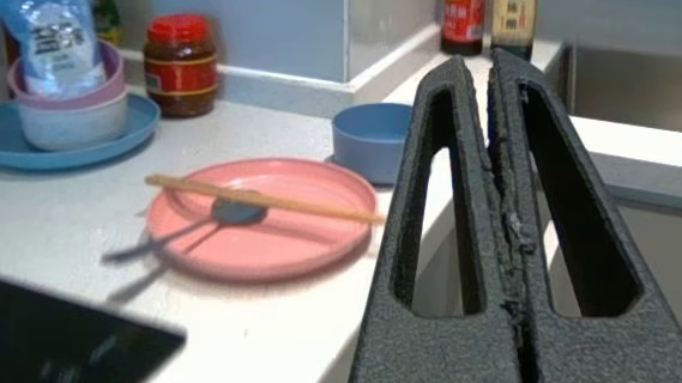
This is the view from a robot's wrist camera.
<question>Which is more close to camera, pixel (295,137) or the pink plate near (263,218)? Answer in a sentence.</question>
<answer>Of pixel (295,137) and the pink plate near (263,218), the camera is closer to the pink plate near (263,218).</answer>
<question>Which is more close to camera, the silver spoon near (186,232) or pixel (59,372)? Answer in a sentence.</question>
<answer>Of the silver spoon near (186,232) and pixel (59,372), the camera is closer to pixel (59,372).</answer>
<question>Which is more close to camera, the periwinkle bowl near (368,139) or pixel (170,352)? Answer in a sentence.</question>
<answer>Of the periwinkle bowl near (368,139) and pixel (170,352), the camera is closer to pixel (170,352).</answer>
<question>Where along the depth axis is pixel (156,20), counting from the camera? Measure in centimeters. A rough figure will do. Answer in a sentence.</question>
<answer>Pixel (156,20) sits 91 cm from the camera.</answer>
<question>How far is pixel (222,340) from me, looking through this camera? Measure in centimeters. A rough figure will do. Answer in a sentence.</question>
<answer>In this image, the depth of pixel (222,340) is roughly 56 cm.</answer>
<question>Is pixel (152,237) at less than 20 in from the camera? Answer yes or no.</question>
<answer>no</answer>
